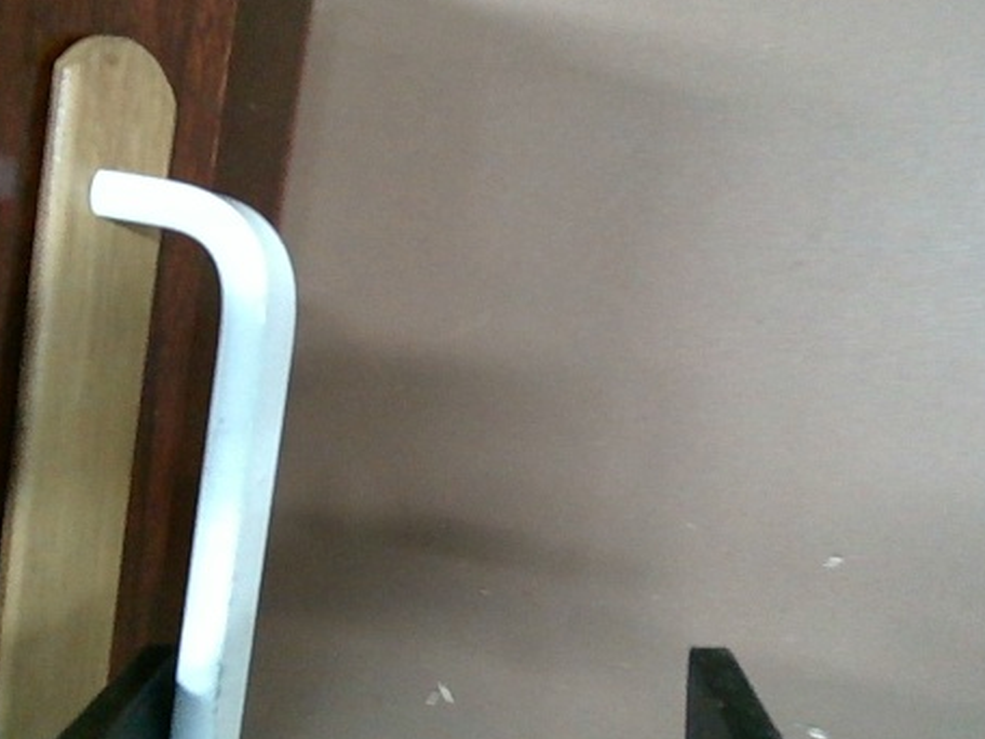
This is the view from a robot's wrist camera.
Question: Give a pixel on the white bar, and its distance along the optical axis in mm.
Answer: (240, 472), 131 mm

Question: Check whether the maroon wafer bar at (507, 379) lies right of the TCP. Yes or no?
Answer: I don't see the maroon wafer bar anywhere in the frame.

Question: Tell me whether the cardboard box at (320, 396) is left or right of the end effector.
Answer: No cardboard box in view, so I can't say.

